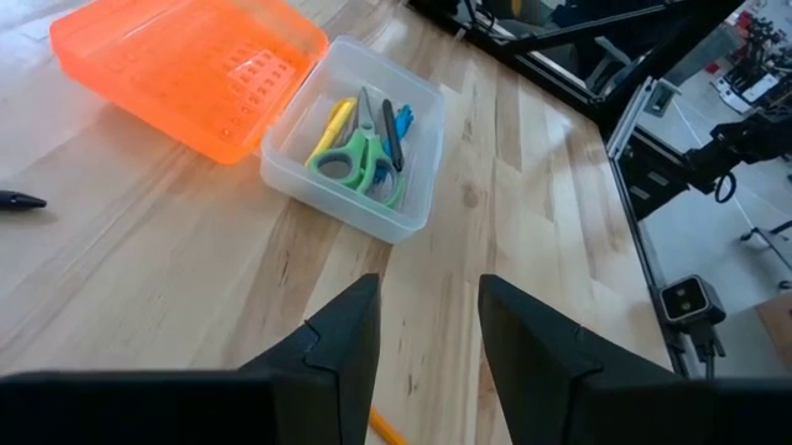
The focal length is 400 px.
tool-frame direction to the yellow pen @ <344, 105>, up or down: up
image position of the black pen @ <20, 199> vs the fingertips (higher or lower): higher
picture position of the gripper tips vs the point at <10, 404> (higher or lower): higher
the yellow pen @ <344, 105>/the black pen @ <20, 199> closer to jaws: the black pen
